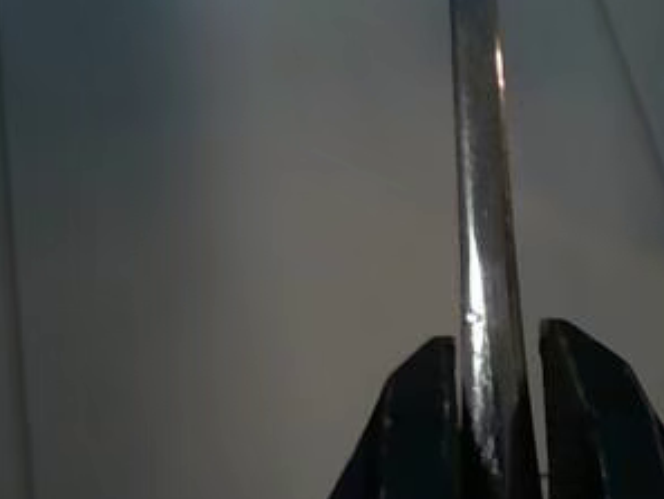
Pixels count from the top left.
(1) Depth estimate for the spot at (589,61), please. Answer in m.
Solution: Somewhere near 0.882m.
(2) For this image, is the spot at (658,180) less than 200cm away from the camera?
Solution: yes
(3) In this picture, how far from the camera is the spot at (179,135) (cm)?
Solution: It's about 84.1cm away.
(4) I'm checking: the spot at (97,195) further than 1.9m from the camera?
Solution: no
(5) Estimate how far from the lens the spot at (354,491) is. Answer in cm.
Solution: It's about 8.1cm away.
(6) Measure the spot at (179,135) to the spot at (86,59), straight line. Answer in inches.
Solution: Looks like 4.7in.
